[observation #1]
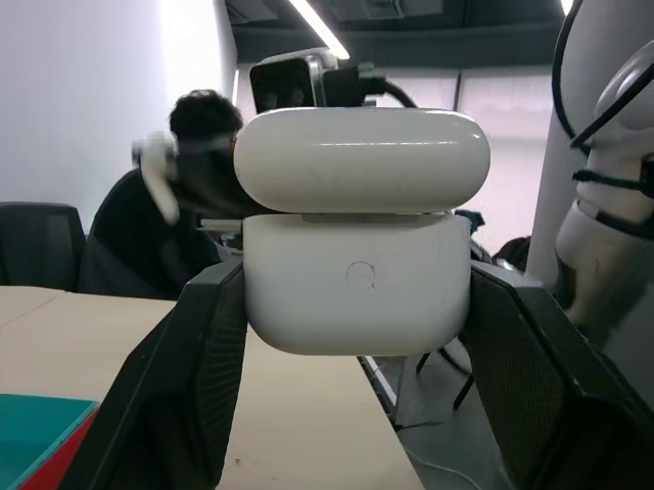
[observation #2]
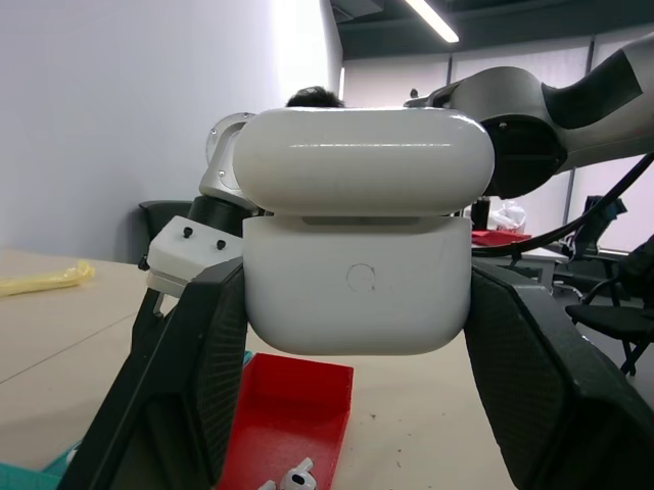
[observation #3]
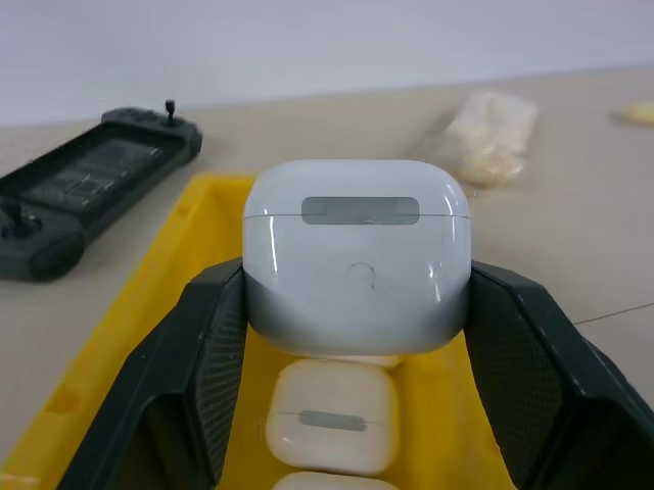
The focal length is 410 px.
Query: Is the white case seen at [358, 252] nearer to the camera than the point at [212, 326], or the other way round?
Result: The point at [212, 326]
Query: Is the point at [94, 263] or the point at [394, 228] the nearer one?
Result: The point at [394, 228]
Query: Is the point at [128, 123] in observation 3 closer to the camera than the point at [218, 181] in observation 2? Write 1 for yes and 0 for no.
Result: 0
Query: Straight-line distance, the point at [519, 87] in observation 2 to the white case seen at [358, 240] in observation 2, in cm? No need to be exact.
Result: About 25 centimetres
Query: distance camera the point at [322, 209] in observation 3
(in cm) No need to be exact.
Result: About 9 centimetres
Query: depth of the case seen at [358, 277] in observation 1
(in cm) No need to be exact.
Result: About 9 centimetres
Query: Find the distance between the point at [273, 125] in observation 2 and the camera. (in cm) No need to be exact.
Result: About 8 centimetres
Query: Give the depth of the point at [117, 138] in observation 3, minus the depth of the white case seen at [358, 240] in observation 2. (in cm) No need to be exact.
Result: 30 centimetres
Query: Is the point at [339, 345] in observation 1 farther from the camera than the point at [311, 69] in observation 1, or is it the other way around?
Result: The point at [311, 69] in observation 1
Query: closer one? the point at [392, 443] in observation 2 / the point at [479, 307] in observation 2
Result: The point at [479, 307] in observation 2
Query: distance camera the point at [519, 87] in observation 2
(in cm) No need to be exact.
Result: About 27 centimetres
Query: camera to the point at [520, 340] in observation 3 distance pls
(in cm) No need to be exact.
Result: About 7 centimetres
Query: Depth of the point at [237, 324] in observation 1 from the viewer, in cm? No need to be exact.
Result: About 9 centimetres
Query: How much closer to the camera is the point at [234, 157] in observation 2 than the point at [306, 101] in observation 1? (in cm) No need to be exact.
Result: 13 centimetres
